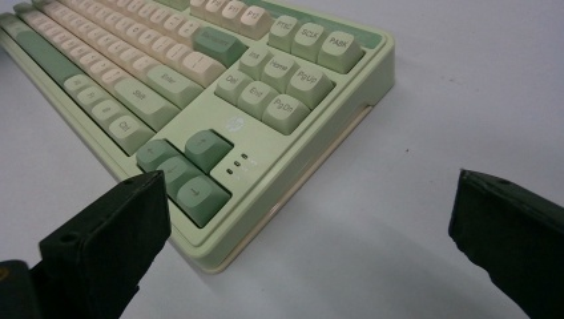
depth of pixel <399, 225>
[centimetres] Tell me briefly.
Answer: The depth of pixel <399, 225> is 12.8 cm.
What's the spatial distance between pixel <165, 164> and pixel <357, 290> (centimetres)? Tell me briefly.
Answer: The 3D distance between pixel <165, 164> and pixel <357, 290> comes to 10.0 cm.
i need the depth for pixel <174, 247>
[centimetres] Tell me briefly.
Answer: Pixel <174, 247> is at a depth of 14.1 cm.
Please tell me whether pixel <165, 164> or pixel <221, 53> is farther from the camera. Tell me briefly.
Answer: Ranking pixel <165, 164> and pixel <221, 53> by depth, the farther comes out as pixel <221, 53>.
